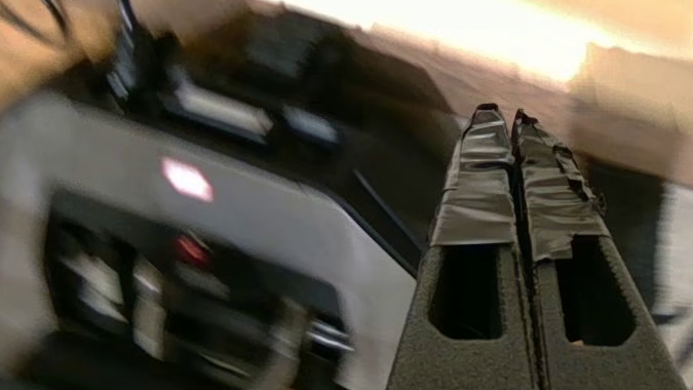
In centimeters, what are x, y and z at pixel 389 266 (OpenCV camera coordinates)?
(3.3, 5.2, 49.1)

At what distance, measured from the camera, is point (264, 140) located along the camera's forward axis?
516 millimetres

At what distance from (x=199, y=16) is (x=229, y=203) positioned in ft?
0.932

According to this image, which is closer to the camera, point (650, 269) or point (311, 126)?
point (311, 126)

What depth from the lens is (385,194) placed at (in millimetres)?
496

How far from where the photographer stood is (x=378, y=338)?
554 mm

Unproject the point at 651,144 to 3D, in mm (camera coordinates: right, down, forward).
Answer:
(307, -51, 630)

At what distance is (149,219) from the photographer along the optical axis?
0.553 m

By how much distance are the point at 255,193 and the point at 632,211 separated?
42.8 cm

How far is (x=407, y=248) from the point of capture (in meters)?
0.493

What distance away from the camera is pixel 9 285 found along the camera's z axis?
26.85 inches

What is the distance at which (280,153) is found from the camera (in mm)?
498

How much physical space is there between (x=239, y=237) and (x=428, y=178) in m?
0.166

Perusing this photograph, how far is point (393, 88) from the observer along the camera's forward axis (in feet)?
2.318

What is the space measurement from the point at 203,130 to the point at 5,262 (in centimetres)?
27.8

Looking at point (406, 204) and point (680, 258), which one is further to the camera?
point (680, 258)

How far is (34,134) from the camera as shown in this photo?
537 mm

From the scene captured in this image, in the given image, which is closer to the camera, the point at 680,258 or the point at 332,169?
the point at 332,169

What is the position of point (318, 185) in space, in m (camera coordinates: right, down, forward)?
(-0.017, -0.007, 0.469)
